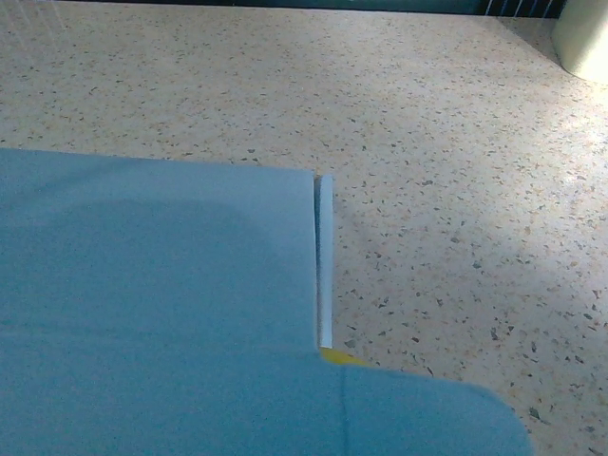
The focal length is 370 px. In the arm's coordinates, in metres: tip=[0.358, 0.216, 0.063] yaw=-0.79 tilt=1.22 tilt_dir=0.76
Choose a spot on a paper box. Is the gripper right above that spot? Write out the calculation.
Paper box: pixel (152, 285)
Going straight down, the gripper lands at: (303, 430)
Gap right in the image ≈ -0.062 m
Gap up in the image ≈ 0.049 m
Image right, in the arm's axes = (cos(yaw), sin(yaw)) = (cos(-0.79), sin(-0.79)) = (0.704, -0.710)
Image up, in the arm's axes = (-sin(yaw), cos(yaw)) = (0.710, 0.704)
Move = gap right × image right + gap up × image up = -0.062 × (0.704, -0.710) + 0.049 × (0.710, 0.704) = (-0.009, 0.079) m
Target = tip + move = (0.358, 0.216) + (-0.009, 0.079) = (0.349, 0.295) m
Length of the move = √((-0.009)² + 0.079²) = 0.080 m
Lined up (within 0.02 m)? 0.080 ≥ 0.02, so no
